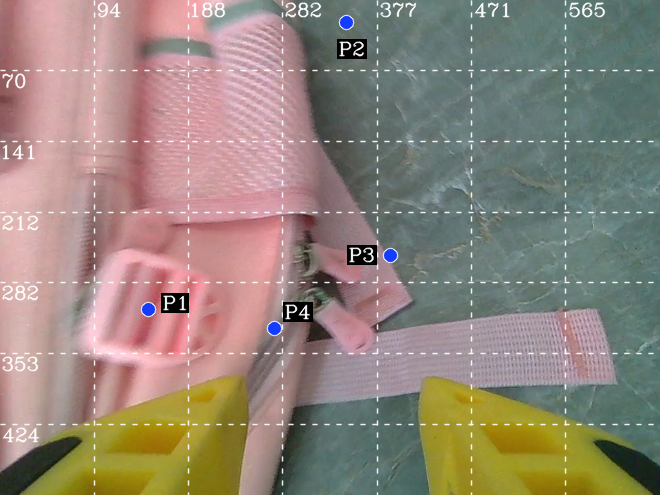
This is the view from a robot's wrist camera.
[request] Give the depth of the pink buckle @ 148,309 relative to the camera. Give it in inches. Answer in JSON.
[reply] {"value_in": 5.0}
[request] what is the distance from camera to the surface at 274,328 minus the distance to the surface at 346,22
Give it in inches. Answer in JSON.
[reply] {"value_in": -2.8}
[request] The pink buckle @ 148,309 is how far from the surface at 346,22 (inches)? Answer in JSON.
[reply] {"value_in": 7.1}
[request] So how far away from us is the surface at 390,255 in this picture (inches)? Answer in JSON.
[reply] {"value_in": 6.9}
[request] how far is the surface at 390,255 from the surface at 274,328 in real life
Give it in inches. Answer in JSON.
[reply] {"value_in": 2.4}
